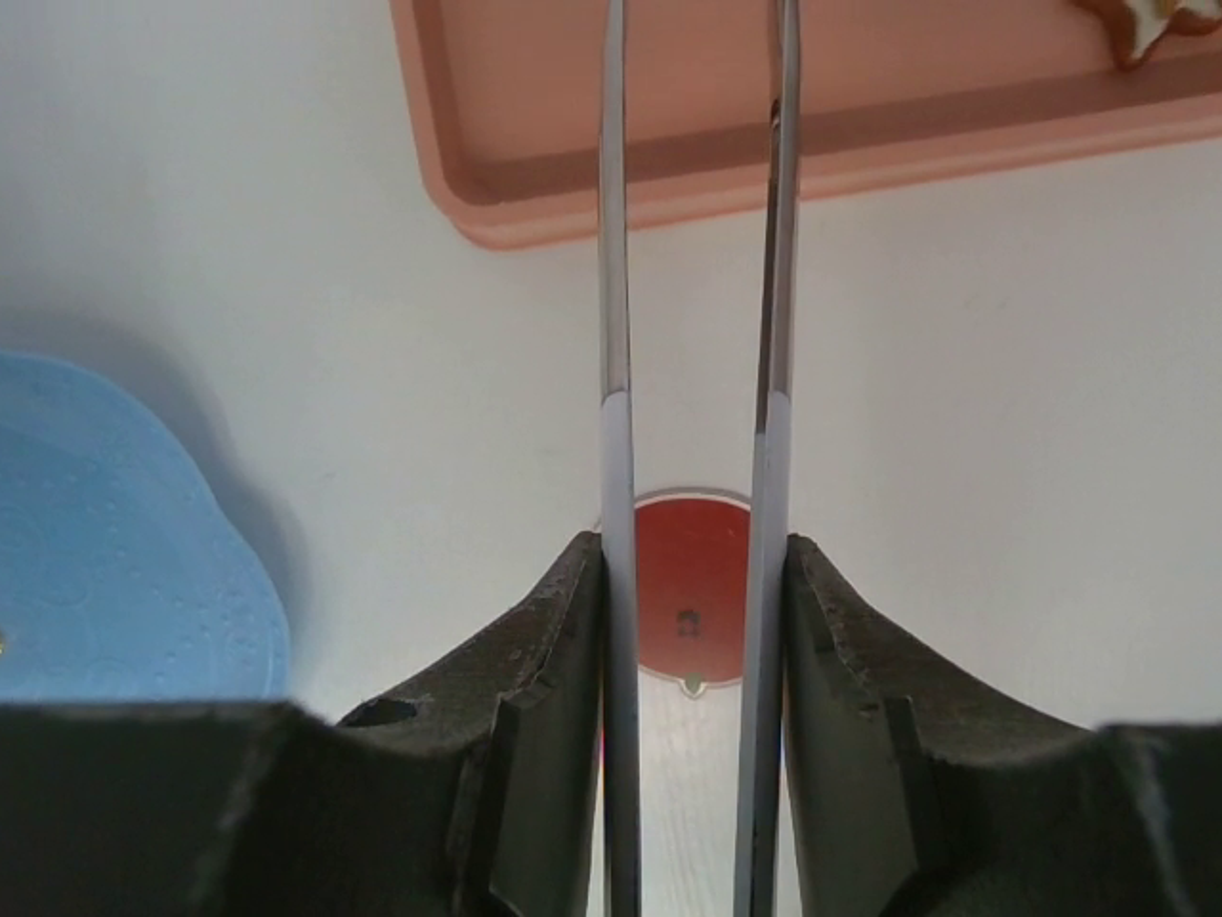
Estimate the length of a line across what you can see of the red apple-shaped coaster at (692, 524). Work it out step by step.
True size ≈ 8.5 cm
Opposite edges: (693, 493), (693, 696)
Size in pixels = 696 − 493 = 203 px
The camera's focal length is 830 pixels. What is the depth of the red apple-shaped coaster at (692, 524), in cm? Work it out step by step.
Distance from the camera = focal length × true size / size in pixels = 830 × 8.5 / 203 = 34.8 cm
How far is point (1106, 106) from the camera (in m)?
0.26
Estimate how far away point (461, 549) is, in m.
0.33
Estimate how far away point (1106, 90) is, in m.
0.27
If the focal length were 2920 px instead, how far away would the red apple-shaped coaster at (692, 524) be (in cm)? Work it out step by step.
Distance from the camera = focal length × true size / size in pixels = 2920 × 8.5 / 203 = 122.3 cm
